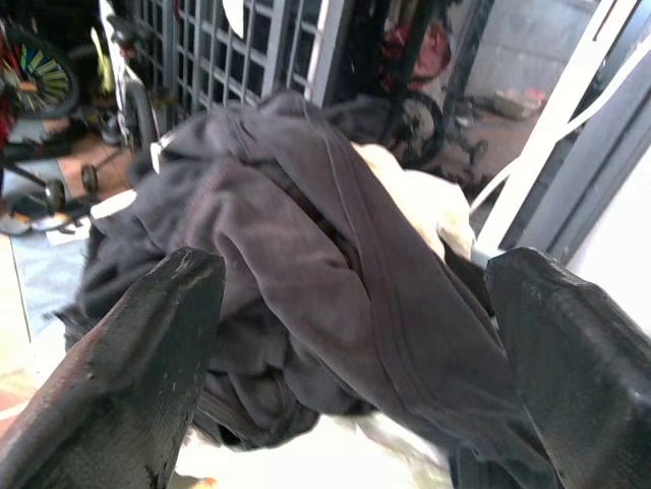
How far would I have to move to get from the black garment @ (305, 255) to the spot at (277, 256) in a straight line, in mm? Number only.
15
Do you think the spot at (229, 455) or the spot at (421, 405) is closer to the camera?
spot at (421, 405)
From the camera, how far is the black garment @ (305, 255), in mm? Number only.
207
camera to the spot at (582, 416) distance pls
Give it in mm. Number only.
68
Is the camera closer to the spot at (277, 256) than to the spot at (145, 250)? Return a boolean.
True
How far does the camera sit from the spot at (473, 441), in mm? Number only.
218
